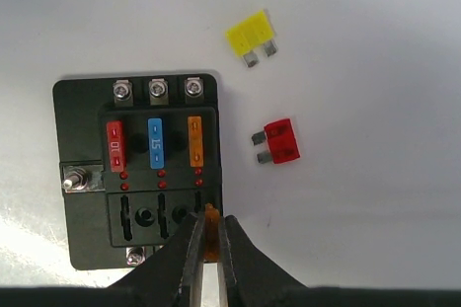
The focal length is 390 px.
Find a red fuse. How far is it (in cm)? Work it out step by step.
Pixel: (281, 151)
Edges: (269, 123), (280, 163)
Apparent size = √((280 − 269)² + (163 − 123)²) = 41 px
Real size ≈ 1.9 cm
Distance = focal length × real size ÷ apparent size = 390 × 1.9 ÷ 41 = 18.1 cm
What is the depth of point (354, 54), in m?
0.176
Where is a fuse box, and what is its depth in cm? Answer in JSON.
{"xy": [139, 136], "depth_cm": 15.6}
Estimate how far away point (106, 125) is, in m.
0.155
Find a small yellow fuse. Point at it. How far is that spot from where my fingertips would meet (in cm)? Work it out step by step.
Where the fingertips would meet: pixel (203, 223), depth ≈ 14.9 cm
Small yellow fuse: pixel (253, 33), depth ≈ 17.1 cm
Forward = object depth − fingertip depth = 17.1 − 14.9 = 2.2 cm
Right of the fingertips ≈ 2.1 cm
Down from the fingertips ≈ -8.1 cm
Distance = √(forward² + right² + down²) = √(2.2² + 2.1² + (-8.1)²) = 8.7 cm
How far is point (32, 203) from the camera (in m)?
0.178
